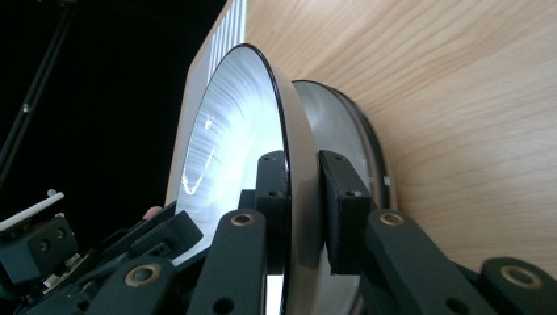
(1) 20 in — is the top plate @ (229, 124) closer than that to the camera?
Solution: yes
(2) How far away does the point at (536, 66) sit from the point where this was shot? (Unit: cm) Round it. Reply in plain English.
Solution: The estimated depth of the point at (536, 66) from the camera is 11 cm.
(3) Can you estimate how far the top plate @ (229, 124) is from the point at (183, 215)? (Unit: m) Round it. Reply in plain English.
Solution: The actual distance between the point at (183, 215) and the top plate @ (229, 124) is close to 0.07 m.
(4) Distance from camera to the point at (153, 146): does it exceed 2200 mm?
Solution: no
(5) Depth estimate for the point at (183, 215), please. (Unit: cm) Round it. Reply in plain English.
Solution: Measured from the camera, the point at (183, 215) is 19 cm away.
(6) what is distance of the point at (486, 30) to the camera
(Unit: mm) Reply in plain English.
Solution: The estimated depth of the point at (486, 30) from the camera is 131 mm.
